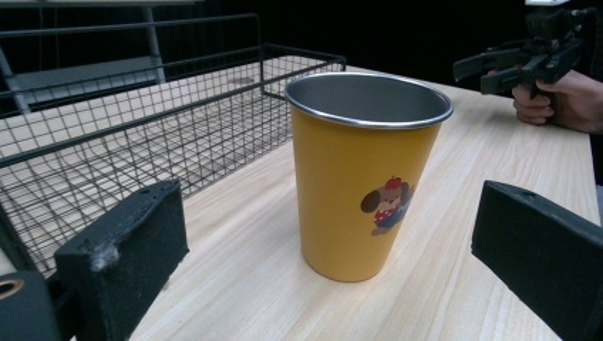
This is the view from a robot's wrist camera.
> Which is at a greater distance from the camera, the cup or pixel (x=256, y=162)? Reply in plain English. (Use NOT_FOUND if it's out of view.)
Pixel (x=256, y=162) sits farther back.
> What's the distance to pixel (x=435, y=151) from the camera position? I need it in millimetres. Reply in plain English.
The depth is 354 mm.
